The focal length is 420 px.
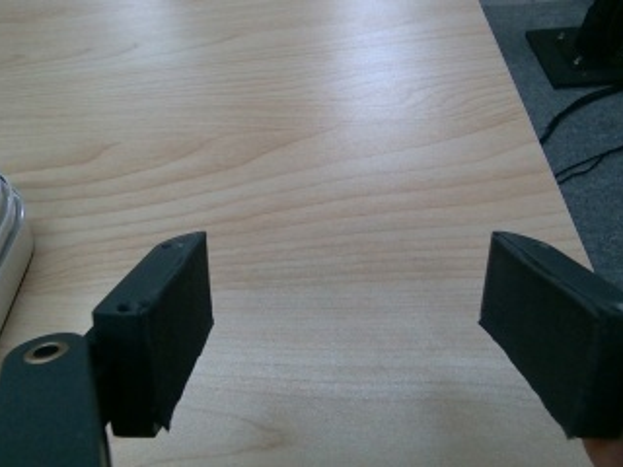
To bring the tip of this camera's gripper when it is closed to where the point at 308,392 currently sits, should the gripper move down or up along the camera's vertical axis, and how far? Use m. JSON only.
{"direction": "down", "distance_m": 0.040}

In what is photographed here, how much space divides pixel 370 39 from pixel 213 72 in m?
0.092

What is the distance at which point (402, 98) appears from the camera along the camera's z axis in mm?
207

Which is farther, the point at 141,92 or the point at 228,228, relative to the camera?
the point at 141,92

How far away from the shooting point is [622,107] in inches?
43.79

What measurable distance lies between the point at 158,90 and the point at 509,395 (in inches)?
8.70

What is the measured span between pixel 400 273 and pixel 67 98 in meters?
0.214

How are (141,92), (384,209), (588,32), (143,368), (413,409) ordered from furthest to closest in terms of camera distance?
(588,32) > (141,92) > (384,209) > (413,409) > (143,368)

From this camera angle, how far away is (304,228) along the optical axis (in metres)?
0.166

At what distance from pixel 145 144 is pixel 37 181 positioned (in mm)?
53

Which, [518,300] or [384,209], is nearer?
[518,300]

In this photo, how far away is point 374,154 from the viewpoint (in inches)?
7.28

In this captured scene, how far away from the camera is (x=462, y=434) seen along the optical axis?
0.383ft

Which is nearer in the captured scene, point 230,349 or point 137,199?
point 230,349

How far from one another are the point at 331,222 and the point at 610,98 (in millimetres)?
1312

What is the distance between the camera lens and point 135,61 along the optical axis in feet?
0.839

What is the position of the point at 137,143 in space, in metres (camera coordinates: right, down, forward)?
(-0.086, -0.045, 0.209)

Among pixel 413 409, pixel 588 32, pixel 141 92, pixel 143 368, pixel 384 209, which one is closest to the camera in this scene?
pixel 143 368

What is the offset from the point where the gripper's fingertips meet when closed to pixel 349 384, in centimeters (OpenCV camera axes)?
(0.2, 3.7, 1.6)

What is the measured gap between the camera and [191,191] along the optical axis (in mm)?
185

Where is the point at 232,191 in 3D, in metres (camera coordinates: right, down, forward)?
(-0.034, -0.018, 0.182)

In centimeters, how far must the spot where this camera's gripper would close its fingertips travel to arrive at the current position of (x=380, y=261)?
4.3

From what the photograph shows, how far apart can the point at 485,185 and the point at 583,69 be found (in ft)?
4.327

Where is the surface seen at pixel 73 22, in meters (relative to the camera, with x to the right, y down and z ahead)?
(-0.170, -0.151, 0.299)

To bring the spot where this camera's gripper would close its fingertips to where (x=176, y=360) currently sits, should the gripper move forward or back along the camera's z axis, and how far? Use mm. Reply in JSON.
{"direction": "back", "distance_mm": 37}

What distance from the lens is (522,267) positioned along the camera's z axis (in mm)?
83

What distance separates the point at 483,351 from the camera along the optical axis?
12.9cm
